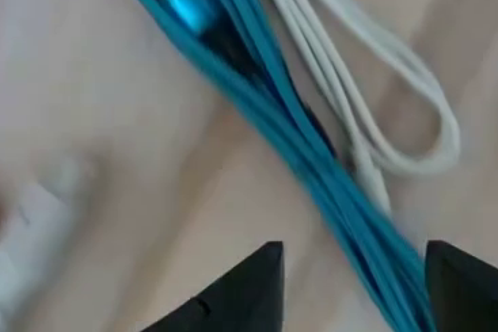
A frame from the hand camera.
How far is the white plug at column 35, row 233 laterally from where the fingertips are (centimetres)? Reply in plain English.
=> Looks like 9.0 centimetres left.
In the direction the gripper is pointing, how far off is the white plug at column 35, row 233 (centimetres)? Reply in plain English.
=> Around 1.6 centimetres forward.
